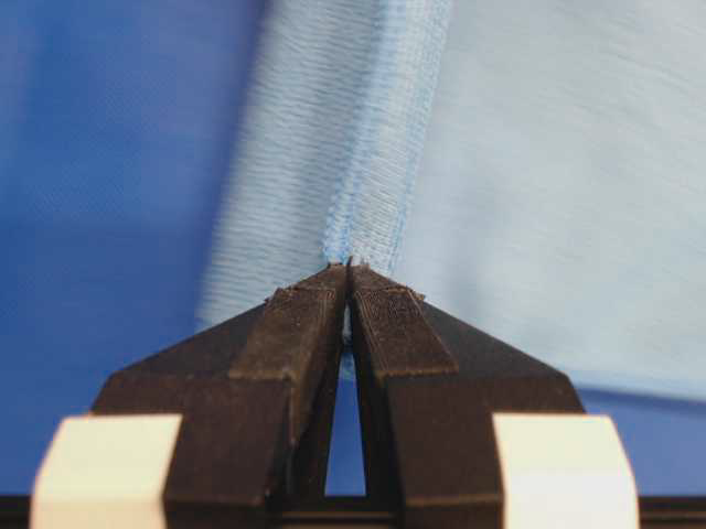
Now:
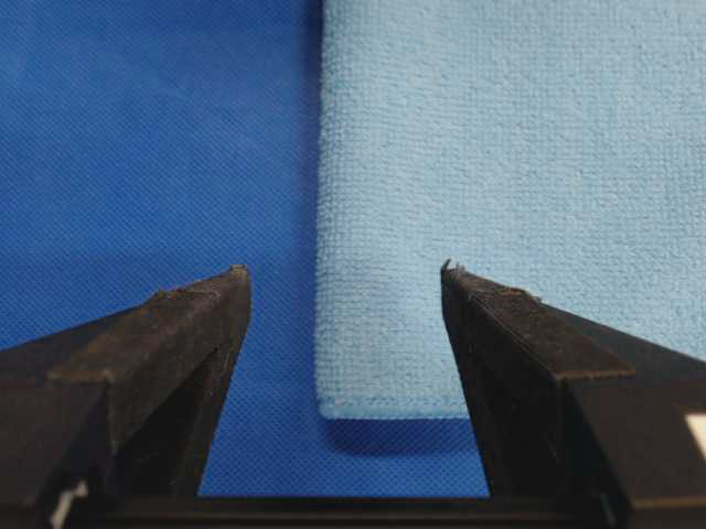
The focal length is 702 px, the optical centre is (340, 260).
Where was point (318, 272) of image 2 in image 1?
moved
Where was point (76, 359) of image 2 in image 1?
on the gripper
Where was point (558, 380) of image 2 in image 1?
on the gripper
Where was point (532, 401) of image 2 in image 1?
on the gripper
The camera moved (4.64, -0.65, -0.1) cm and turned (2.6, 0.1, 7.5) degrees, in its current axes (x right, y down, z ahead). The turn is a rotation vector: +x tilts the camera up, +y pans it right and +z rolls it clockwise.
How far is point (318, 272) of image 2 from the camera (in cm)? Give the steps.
Match in image 1: it moved, so can't triangulate
Depth by eye ≈ 18.6 cm
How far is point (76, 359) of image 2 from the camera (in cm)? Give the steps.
Match in image 1: it moves with the camera, so can't triangulate
Depth by eye ≈ 9.8 cm
